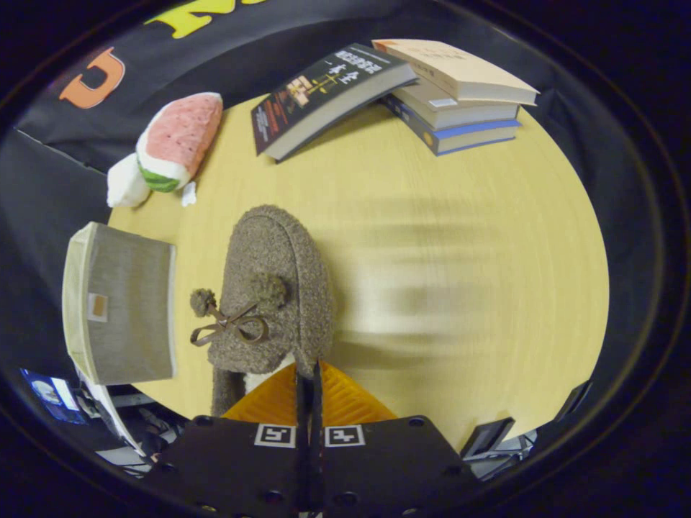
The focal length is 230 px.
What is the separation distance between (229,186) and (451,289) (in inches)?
14.48

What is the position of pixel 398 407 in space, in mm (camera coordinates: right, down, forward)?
(64, 184, 198)

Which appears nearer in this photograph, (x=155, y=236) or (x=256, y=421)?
(x=256, y=421)

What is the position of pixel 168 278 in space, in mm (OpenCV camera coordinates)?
(-296, 37, 306)

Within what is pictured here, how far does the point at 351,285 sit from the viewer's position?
0.25 m

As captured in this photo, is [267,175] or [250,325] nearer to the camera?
[250,325]

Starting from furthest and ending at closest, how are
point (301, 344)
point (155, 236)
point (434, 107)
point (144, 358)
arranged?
point (155, 236) > point (144, 358) > point (434, 107) > point (301, 344)

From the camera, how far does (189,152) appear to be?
30.4 centimetres

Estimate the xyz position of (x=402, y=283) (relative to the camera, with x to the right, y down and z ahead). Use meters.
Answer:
(0.060, 0.029, 0.238)

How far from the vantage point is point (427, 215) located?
252 millimetres

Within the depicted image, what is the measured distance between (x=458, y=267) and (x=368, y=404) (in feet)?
0.63

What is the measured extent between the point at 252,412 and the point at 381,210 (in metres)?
0.25

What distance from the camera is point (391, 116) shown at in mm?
299

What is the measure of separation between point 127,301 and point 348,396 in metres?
0.33

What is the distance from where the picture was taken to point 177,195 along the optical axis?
36.8 cm

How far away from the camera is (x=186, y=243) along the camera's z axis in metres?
0.33

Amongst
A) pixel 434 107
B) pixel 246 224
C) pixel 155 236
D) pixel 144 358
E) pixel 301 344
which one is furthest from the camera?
pixel 155 236

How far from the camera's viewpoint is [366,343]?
0.23 metres

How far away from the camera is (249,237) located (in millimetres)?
152

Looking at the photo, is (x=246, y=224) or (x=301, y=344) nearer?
(x=301, y=344)

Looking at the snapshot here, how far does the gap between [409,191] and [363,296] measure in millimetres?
154

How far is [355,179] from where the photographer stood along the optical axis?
28.5 centimetres

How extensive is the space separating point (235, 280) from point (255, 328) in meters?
0.04
